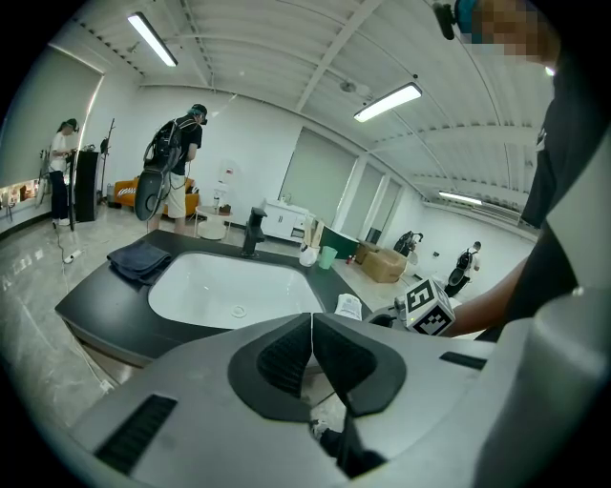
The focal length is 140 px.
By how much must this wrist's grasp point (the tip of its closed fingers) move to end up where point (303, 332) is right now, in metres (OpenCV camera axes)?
(-0.011, 0.007, -0.021)

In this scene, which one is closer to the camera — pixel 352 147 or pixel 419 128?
pixel 419 128

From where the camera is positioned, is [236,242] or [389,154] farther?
[389,154]

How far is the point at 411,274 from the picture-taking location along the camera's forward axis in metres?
4.04

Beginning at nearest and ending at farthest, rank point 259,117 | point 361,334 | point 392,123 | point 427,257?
1. point 361,334
2. point 392,123
3. point 259,117
4. point 427,257

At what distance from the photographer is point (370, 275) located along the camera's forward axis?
2.96 meters

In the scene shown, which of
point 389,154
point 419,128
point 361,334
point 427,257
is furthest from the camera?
point 427,257

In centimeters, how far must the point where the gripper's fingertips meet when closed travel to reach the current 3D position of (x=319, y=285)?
41.3

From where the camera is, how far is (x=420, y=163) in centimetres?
270.2

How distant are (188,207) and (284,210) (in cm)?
186.0

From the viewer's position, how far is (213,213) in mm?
1958

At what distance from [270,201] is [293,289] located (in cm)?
252.1

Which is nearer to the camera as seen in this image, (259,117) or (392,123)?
(392,123)

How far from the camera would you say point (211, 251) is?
0.47 metres

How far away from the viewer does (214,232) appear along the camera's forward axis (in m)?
2.08

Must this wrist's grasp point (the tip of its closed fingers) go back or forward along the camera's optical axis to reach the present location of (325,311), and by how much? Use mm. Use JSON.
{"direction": "forward", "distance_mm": 275}

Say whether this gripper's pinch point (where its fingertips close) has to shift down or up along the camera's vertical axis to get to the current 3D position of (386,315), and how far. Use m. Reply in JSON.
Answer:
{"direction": "down", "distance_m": 0.098}

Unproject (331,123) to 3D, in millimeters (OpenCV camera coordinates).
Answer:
(521, -2596, 2551)

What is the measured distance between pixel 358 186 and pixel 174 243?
3903mm

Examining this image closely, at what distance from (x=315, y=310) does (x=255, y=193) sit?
291.7cm

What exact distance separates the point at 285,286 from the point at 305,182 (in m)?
3.03

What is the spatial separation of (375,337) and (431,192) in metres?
5.63

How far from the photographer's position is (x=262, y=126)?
7.684 feet

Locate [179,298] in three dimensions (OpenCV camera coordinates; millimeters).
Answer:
(-340, 147, 293)

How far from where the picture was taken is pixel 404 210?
405.1 centimetres

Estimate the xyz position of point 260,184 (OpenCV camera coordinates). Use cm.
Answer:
(-97.7, -122.7, 277.5)

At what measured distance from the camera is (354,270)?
118.37 inches
